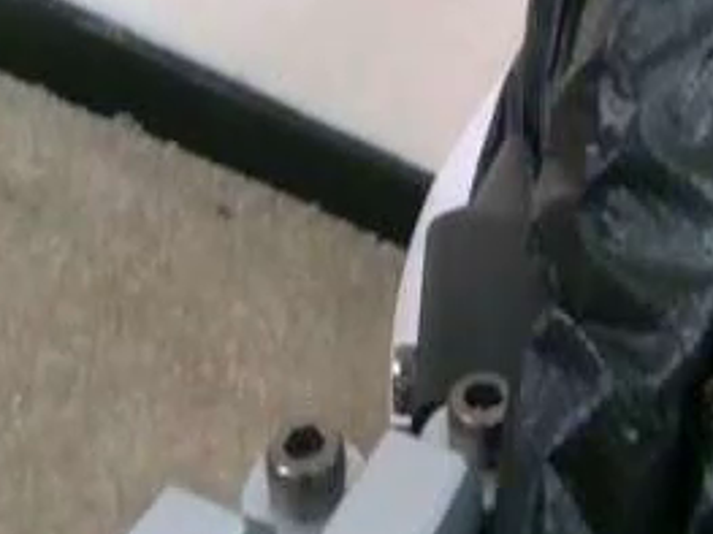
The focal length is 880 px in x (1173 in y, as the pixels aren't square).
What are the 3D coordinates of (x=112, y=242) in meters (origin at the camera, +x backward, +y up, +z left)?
(-0.538, 0.012, 0.139)

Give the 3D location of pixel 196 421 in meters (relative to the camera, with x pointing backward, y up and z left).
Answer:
(-0.496, -0.062, 0.083)

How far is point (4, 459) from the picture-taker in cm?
45.0

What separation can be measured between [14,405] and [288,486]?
407 mm

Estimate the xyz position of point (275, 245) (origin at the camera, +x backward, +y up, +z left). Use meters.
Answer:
(-0.580, 0.011, 0.049)

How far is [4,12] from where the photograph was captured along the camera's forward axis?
557 millimetres

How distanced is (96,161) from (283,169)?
115mm

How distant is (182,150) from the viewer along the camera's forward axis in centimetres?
59.3

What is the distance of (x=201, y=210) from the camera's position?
57.4 cm

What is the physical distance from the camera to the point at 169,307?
0.53 m

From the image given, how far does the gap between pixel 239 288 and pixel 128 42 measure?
0.13 meters

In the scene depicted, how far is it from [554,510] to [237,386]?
0.44 m

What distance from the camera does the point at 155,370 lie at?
0.50 metres

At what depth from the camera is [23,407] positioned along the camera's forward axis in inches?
18.41

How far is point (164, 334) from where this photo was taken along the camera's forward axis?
517 mm

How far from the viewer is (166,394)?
498 mm
